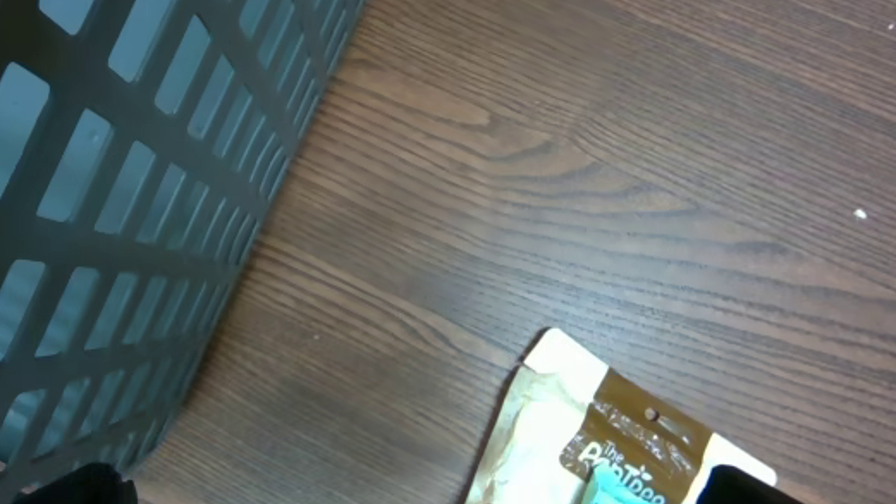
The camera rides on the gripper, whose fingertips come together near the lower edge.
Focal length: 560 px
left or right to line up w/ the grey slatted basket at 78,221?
For the grey slatted basket at 78,221, it's left.
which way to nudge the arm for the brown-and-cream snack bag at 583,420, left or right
right
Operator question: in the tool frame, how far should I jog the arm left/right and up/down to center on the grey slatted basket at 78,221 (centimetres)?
The sideways and vertical offset from the gripper's axis to the grey slatted basket at 78,221 is 8.2 cm to the left and 2.8 cm up.
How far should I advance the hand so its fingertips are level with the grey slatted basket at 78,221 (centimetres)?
About 6.7 cm, forward only.
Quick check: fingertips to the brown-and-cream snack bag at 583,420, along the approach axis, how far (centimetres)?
That'd be 17.8 cm.
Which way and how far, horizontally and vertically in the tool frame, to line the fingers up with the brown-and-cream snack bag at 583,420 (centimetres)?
Move 10.4 cm to the right and 12.3 cm down.
